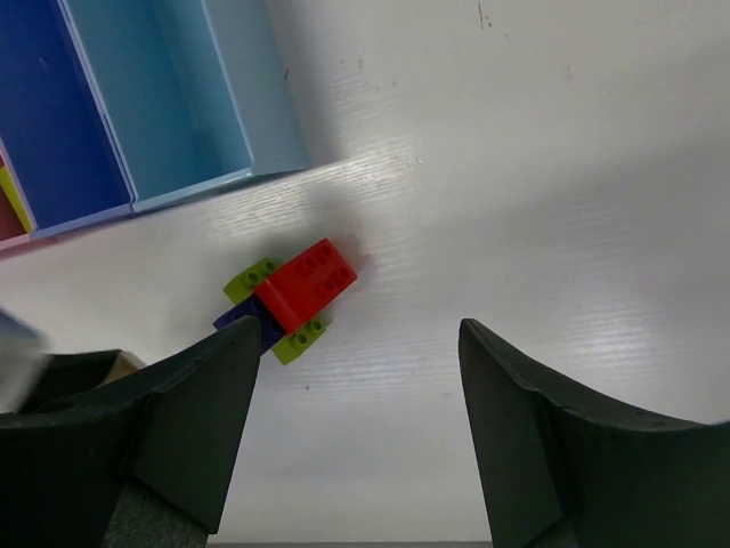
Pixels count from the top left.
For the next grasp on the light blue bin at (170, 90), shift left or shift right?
Going by the photo, left.
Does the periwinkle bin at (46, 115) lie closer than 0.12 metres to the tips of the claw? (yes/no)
no
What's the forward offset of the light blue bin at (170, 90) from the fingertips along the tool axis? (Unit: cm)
Around 17.8 centimetres forward.
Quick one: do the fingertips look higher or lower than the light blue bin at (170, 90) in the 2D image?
The fingertips are lower in the 2D image.
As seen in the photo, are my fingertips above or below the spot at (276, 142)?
In the photo, the fingertips are below the spot at (276, 142).
